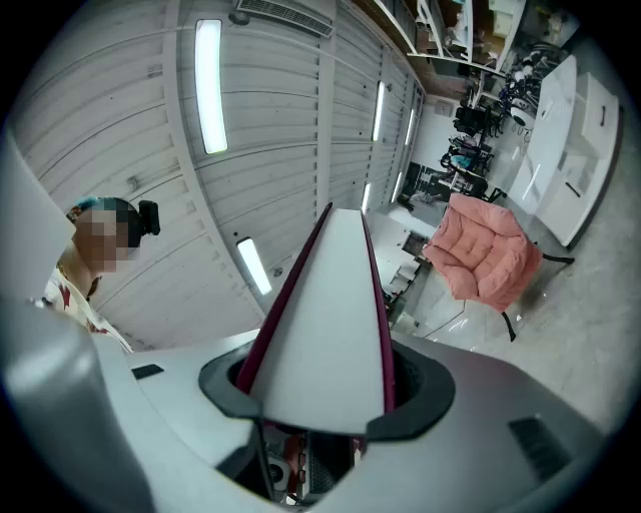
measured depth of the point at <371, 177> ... 4.0 meters
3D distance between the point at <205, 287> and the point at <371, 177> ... 4.7 meters
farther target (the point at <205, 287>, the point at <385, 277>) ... the point at <385, 277>
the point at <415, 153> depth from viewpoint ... 4.7 meters
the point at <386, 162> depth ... 4.3 meters
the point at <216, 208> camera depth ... 1.6 meters
